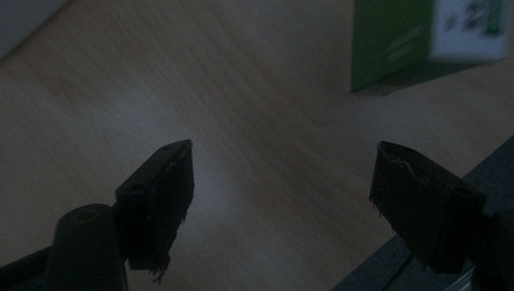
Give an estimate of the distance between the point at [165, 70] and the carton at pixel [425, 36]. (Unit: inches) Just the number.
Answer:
6.1
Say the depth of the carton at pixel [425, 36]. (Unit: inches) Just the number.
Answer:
4.0
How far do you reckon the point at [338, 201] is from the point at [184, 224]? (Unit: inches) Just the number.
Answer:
4.5
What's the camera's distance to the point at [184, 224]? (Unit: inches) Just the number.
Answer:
7.6
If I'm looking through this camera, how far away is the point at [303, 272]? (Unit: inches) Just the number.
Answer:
7.7
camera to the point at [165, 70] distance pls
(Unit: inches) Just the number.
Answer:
7.4
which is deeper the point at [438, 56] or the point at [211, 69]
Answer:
point at [211, 69]
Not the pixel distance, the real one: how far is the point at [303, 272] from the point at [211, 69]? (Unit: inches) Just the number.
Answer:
6.4
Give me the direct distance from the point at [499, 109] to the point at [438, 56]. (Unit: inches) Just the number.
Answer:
5.6
